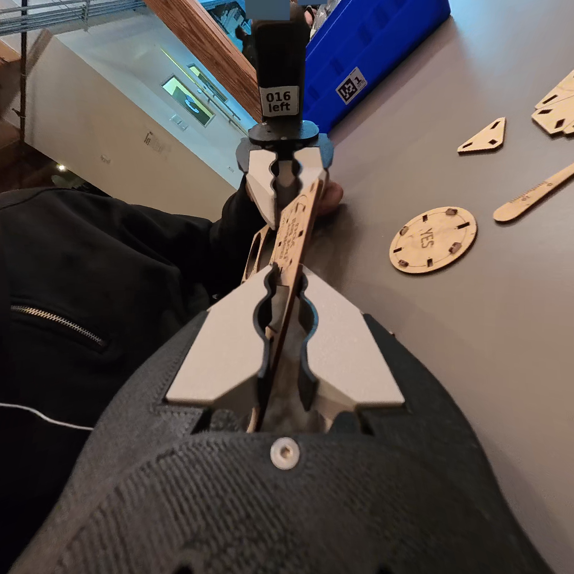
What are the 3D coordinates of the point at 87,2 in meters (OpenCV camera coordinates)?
(-2.338, -3.338, 2.826)

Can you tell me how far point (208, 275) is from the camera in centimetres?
42.6

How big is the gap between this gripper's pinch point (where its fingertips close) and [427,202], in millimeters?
121

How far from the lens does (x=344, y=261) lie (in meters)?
0.22

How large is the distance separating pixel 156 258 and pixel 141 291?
75 millimetres

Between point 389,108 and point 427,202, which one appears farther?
point 389,108

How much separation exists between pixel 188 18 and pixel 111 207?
70.00 inches

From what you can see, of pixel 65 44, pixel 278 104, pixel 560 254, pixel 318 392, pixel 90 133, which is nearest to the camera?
pixel 318 392

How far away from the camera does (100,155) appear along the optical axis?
11.090ft

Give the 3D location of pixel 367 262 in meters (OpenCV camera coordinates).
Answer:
(0.066, -0.020, 0.196)

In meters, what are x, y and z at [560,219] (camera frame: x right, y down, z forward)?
(0.130, -0.032, 0.115)

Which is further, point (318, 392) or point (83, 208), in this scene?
point (83, 208)

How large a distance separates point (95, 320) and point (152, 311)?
5.7cm

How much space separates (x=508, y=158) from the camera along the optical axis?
0.15 metres

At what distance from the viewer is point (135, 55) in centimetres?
333.6

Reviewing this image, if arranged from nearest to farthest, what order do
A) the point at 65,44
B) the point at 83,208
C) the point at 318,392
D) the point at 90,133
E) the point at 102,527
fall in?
1. the point at 102,527
2. the point at 318,392
3. the point at 83,208
4. the point at 65,44
5. the point at 90,133

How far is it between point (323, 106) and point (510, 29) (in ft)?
0.82

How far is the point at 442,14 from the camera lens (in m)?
0.31

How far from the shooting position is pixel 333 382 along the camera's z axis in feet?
0.22

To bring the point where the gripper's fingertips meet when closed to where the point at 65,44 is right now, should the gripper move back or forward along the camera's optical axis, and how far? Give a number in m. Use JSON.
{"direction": "forward", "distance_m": 2.482}

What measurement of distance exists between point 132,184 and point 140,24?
2.38 m

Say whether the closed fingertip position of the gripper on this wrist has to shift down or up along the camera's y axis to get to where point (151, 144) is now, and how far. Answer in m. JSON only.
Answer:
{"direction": "up", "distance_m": 1.947}

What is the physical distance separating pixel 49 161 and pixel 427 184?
5755 mm

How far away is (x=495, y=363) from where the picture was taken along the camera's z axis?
0.347 feet

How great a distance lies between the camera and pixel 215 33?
4.677ft

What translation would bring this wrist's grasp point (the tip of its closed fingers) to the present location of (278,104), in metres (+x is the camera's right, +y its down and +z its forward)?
(-0.009, -0.174, 0.096)

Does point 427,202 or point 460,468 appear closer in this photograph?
point 460,468
